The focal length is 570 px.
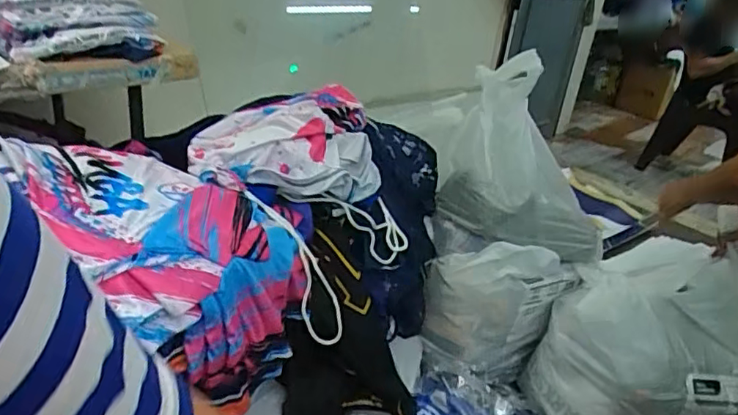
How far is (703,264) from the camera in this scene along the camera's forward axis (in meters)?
1.228

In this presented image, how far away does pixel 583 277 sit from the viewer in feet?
4.456

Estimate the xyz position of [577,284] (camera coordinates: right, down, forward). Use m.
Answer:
(0.492, 0.180, 1.340)

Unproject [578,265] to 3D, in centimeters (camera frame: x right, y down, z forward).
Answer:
(49.8, 13.8, 134.8)

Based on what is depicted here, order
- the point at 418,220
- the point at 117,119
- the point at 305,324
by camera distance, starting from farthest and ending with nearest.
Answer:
1. the point at 418,220
2. the point at 117,119
3. the point at 305,324

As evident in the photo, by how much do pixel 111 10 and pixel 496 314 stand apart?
37.18 inches

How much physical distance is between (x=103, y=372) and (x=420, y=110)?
101.89 inches

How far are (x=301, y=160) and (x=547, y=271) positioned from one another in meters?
0.603

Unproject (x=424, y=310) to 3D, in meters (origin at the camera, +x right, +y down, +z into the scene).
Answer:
(0.123, 0.226, 1.264)

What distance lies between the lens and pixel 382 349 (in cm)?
107.5

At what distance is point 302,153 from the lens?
40.74 inches

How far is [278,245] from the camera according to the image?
3.193 feet

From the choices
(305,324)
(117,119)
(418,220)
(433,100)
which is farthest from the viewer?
(433,100)

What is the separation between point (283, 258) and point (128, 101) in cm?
45.2

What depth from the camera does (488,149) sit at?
119.3cm

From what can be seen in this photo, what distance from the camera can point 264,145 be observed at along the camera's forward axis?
1.023 metres

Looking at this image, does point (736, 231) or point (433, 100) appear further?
point (433, 100)

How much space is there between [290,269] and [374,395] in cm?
29.2

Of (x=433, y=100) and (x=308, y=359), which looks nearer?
(x=308, y=359)

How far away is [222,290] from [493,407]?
0.640 m

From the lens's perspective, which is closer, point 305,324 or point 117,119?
point 305,324

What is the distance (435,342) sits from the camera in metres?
1.295

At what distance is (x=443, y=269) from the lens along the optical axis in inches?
49.51
